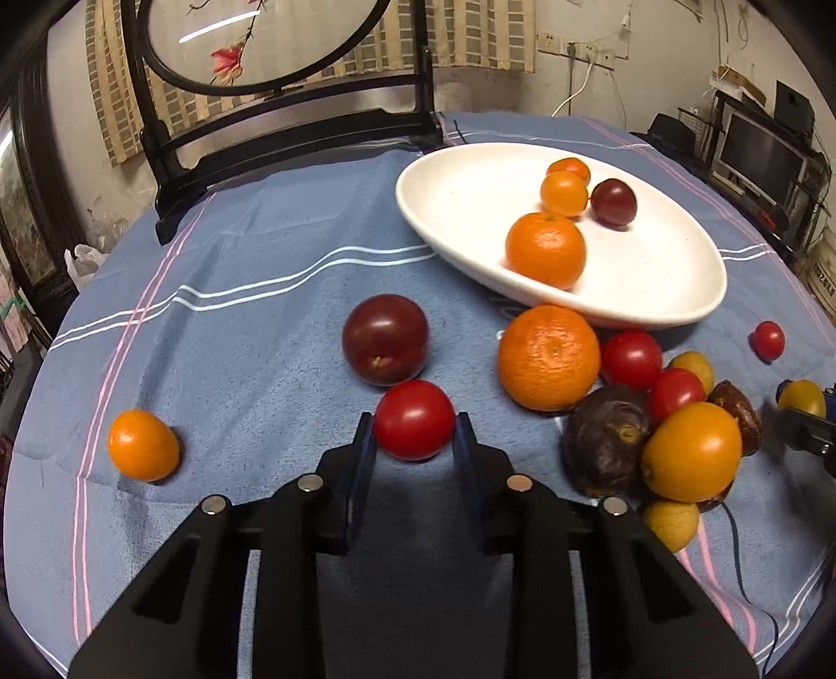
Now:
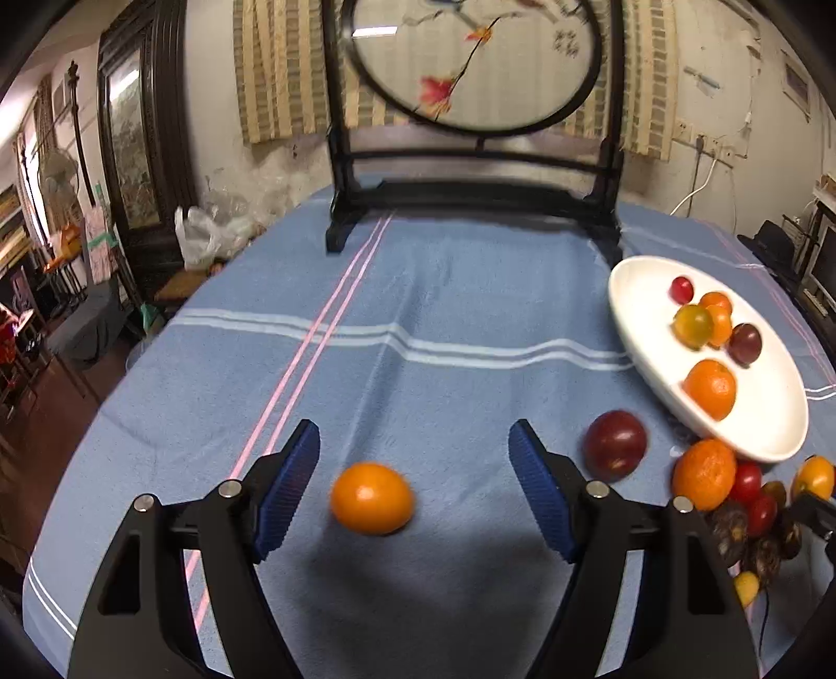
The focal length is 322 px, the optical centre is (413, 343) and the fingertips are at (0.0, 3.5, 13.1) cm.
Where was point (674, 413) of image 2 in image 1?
[494, 289]
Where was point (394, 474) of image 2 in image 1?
[154, 416]
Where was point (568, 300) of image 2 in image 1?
[370, 208]
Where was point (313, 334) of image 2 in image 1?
[133, 317]
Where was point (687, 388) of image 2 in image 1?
[509, 258]
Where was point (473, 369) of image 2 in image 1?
[255, 301]
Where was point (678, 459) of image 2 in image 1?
[500, 343]
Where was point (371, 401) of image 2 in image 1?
[155, 358]
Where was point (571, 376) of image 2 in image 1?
[350, 280]
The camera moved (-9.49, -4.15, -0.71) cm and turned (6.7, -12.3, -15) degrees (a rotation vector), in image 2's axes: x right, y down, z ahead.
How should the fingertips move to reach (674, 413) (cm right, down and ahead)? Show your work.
Same point in image 1: (494, 289)
Lens distortion: too large to triangulate
Depth ≈ 15.5 cm
Right of the camera ≈ 17.0 cm
Down from the camera ≈ 4.6 cm
From the fingertips = (right, down, depth) - fingertips = (17.0, 4.6, 15.5) - (0.0, 3.5, 13.1) = (17.0, 1.1, 2.4) cm
Between the fingers? no
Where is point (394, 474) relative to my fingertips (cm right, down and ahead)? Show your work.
Same point in image 1: (154, 416)
Lens distortion: too large to triangulate
Depth ≈ 13.5 cm
Right of the camera ≈ -0.9 cm
Down from the camera ≈ 5.8 cm
From the fingertips = (right, down, depth) - fingertips = (-0.9, 5.8, 13.5) - (0.0, 3.5, 13.1) = (-0.9, 2.3, 0.4) cm
Between the fingers? no
